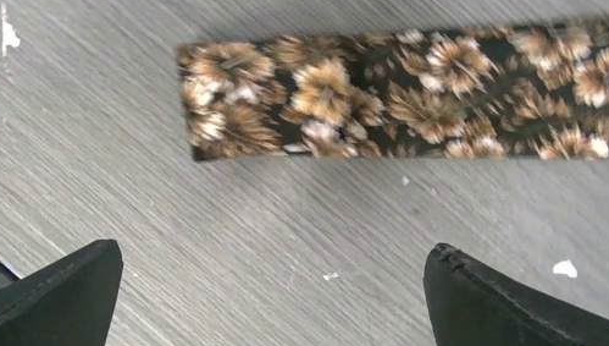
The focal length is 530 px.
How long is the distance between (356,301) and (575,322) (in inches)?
6.71

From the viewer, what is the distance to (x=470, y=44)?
0.722 ft

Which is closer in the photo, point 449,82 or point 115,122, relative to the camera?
point 449,82

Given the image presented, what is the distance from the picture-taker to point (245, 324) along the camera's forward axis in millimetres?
262

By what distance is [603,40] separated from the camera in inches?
8.56

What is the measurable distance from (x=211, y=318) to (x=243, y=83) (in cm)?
12.6

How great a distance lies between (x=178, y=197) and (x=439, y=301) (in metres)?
0.15

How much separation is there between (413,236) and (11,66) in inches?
8.12

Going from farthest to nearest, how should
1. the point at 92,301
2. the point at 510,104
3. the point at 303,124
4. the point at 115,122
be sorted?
the point at 115,122 > the point at 510,104 > the point at 303,124 > the point at 92,301

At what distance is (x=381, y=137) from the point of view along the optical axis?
233mm

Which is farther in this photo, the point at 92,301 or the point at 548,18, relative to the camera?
the point at 548,18

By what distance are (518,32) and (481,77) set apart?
0.082ft

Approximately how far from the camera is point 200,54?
203mm

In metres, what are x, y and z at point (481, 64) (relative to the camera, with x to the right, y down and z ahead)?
(0.071, -0.044, 0.219)

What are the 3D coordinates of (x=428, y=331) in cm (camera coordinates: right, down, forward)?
(6.0, 7.6, 25.4)

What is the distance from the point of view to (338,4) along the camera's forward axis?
22.8cm

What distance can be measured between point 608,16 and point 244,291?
0.20m

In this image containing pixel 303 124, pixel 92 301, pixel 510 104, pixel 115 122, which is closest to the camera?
pixel 92 301

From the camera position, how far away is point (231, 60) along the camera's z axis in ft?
0.66

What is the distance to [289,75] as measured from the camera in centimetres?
19.8

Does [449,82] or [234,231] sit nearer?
[449,82]

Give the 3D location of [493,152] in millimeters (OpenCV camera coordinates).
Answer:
(80, -9, 229)

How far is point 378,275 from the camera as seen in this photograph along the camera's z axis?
25.1 cm
